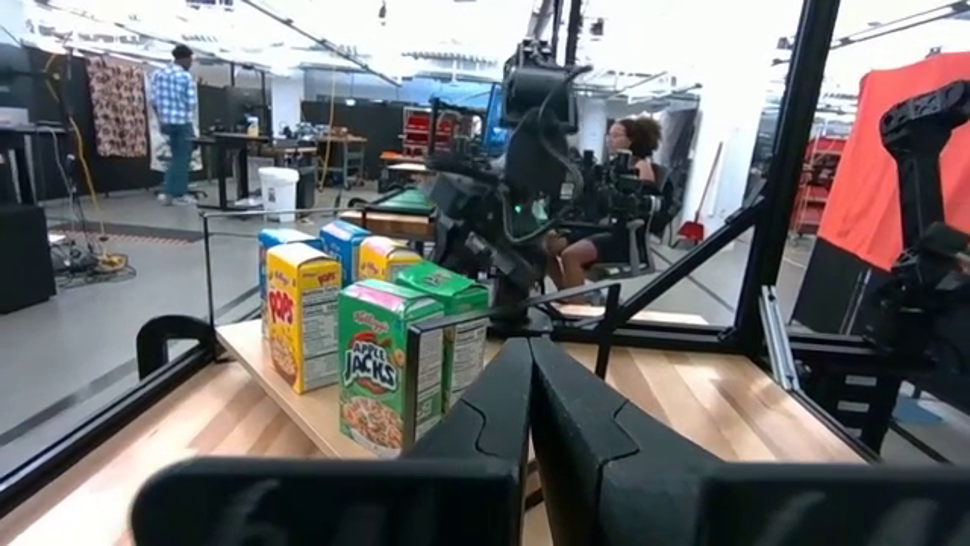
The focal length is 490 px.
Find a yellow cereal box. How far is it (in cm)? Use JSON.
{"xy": [300, 267], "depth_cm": 42.5}
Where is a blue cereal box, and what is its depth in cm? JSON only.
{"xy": [341, 235], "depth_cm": 55.0}
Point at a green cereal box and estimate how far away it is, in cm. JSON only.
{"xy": [388, 385], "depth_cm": 35.5}
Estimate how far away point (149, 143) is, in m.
4.673
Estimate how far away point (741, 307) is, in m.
0.736
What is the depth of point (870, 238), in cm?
299.9
